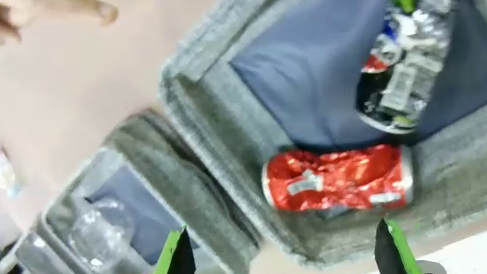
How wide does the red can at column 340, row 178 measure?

Around 47 millimetres, I'd say.

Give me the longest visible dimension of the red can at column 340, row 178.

It comes to about 127 millimetres.

